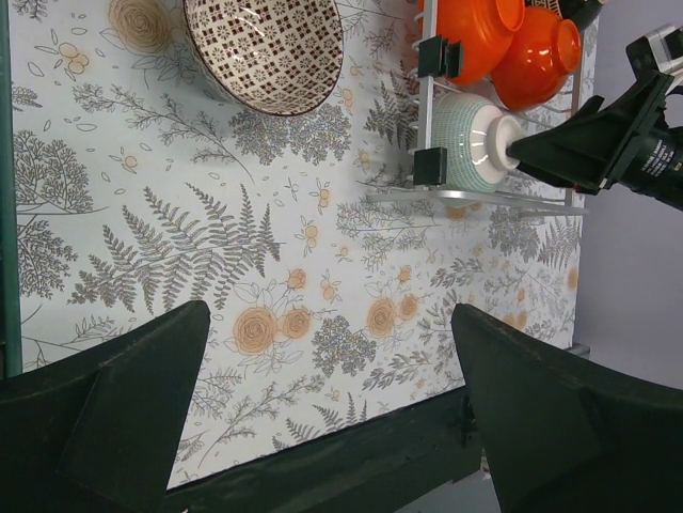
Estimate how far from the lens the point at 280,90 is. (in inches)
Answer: 12.5
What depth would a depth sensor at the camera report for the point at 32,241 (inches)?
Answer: 9.8
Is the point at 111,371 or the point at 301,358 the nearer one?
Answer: point at 111,371
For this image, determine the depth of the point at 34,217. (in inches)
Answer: 9.8
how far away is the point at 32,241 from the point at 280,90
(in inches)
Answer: 7.7
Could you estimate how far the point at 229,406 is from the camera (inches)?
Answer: 13.4
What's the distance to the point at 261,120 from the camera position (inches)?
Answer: 13.2
